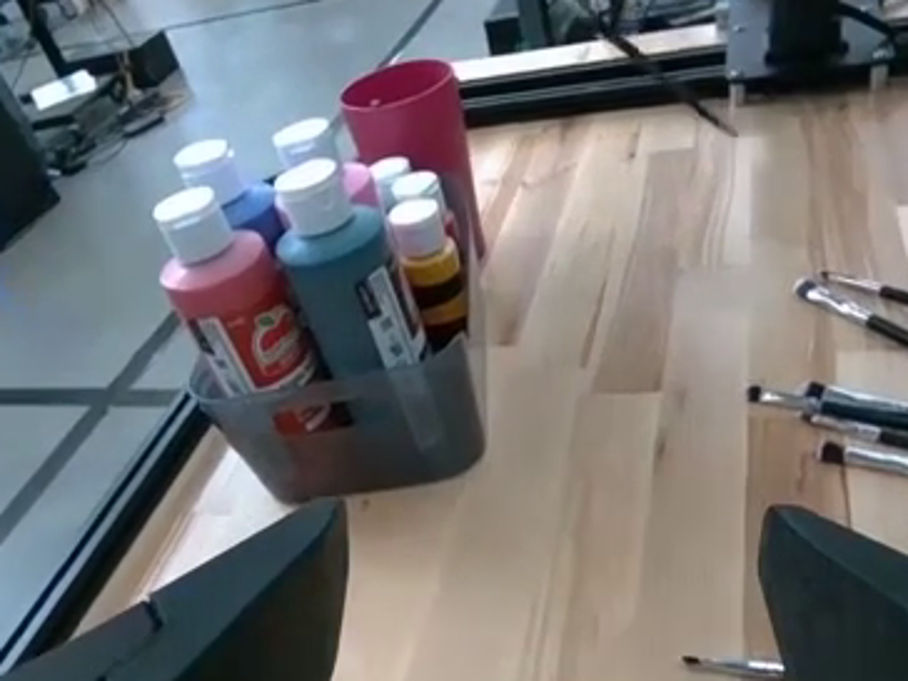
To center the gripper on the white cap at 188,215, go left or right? Left.
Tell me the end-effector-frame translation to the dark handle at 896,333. Right 20.4 cm; down 4.8 cm; forward 31.3 cm.
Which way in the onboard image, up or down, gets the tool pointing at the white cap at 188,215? Up.
